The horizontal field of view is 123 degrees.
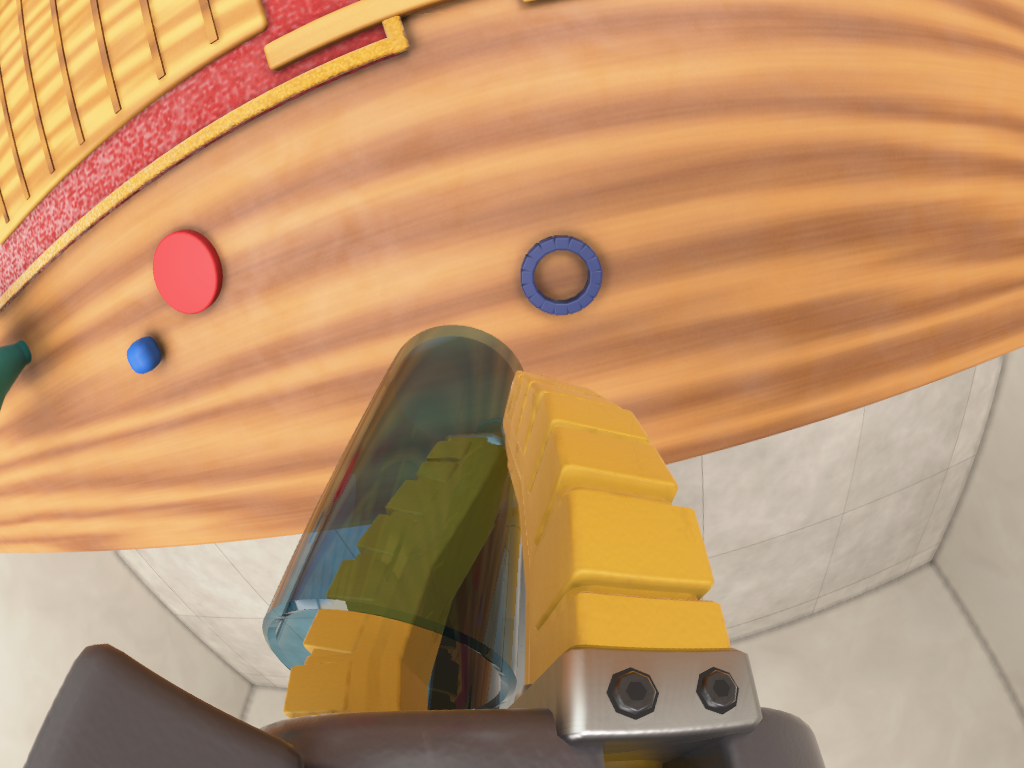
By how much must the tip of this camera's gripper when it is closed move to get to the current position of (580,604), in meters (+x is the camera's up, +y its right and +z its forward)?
(-0.002, 0.003, -0.099)

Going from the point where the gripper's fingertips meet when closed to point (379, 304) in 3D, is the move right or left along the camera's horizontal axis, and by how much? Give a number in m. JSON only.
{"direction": "left", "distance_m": 0.086}

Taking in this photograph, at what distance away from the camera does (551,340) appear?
0.981 ft

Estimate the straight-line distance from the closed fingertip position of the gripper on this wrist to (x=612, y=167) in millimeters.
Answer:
184

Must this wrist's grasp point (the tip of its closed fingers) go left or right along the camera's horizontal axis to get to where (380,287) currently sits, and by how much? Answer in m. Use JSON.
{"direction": "left", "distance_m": 0.084}

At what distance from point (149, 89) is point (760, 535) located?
1.883 m

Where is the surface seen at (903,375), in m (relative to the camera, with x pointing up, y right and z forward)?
(0.007, 0.333, 0.309)

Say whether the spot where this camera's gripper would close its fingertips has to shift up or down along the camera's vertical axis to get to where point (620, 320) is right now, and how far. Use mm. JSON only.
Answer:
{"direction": "up", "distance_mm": 58}

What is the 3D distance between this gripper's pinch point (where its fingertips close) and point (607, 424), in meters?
0.068

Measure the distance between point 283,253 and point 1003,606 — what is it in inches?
105.78

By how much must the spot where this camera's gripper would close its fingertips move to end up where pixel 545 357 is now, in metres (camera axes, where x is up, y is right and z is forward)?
(0.036, 0.018, 0.165)

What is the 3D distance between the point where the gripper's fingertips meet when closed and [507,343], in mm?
166

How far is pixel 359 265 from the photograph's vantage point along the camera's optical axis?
0.275 m

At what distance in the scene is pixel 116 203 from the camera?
23.6cm

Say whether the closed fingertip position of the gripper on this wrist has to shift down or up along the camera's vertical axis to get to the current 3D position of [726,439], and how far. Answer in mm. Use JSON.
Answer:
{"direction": "down", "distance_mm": 24}

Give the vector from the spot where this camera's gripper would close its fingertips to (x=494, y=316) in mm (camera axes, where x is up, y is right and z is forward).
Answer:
(60, -14, 151)

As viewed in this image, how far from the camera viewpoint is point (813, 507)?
57.18 inches

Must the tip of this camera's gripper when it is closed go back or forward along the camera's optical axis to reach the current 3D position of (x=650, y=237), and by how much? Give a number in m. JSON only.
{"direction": "forward", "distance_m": 0.126}

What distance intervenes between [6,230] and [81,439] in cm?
22.4

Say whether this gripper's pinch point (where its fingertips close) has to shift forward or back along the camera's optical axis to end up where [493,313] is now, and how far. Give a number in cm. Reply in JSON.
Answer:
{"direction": "forward", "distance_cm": 15.0}
